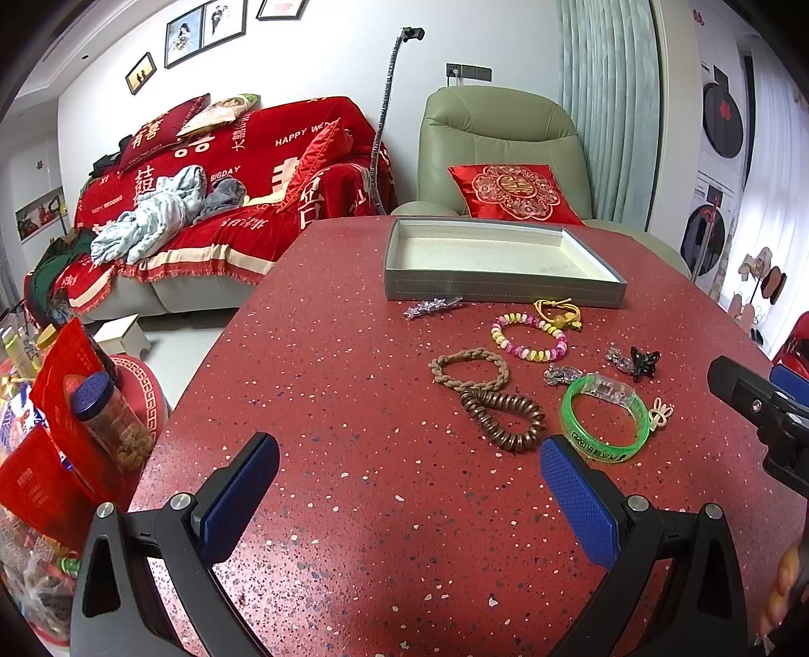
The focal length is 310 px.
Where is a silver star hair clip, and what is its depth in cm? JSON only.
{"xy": [439, 304], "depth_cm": 30.9}
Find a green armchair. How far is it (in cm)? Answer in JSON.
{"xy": [470, 124], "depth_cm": 106.0}
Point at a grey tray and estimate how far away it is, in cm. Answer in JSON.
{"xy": [470, 259], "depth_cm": 41.6}
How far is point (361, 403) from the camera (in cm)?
22.0
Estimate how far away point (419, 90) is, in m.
1.29
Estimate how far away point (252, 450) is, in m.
0.09
